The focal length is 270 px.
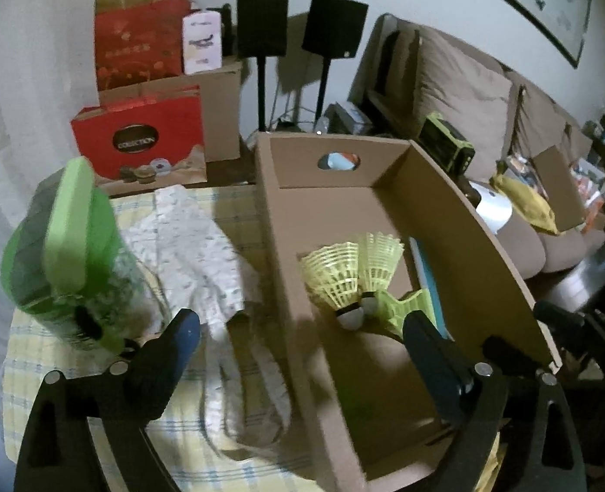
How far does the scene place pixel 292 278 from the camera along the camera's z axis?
183 millimetres

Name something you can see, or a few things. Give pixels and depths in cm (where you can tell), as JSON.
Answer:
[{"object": "green tub", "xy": [64, 258]}, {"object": "desk", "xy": [233, 475]}, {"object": "white cloth", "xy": [198, 262], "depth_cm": 24.1}]

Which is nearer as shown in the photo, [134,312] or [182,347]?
[182,347]

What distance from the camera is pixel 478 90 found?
72.3 cm

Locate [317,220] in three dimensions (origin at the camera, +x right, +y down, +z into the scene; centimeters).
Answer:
(2.0, -3.4, 35.2)

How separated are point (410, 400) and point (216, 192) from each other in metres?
0.355

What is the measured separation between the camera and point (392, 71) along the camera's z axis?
83.2cm

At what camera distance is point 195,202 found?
1.054 ft

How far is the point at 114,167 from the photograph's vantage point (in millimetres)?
519

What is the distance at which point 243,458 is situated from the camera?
167mm

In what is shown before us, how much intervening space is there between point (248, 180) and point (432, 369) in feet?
2.183

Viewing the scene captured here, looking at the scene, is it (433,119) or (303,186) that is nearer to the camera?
(303,186)

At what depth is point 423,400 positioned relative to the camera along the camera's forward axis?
213mm

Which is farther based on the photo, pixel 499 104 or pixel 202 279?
pixel 499 104

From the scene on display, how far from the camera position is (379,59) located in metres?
0.839

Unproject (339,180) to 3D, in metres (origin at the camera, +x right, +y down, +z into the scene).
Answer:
(0.056, -0.098, 0.393)

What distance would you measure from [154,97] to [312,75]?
0.685m

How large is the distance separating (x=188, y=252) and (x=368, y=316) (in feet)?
0.632
